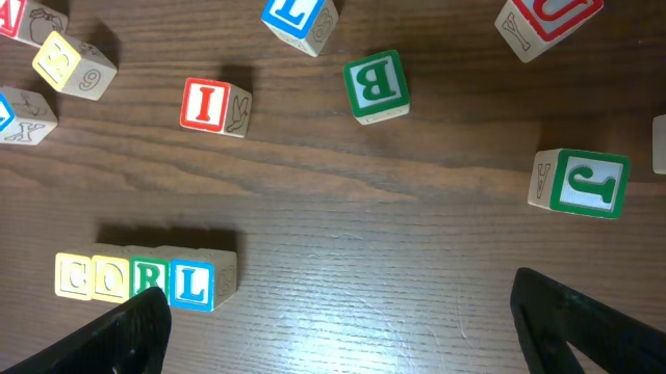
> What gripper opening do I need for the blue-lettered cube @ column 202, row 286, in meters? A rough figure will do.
0.04 meters
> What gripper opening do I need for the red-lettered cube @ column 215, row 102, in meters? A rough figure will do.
0.04 meters
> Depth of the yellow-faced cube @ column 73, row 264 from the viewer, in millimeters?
225 millimeters
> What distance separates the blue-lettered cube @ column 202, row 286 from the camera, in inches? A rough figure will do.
8 inches
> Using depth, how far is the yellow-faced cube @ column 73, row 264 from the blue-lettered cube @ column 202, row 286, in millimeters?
98 millimeters
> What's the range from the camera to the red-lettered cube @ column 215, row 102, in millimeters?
198 millimeters
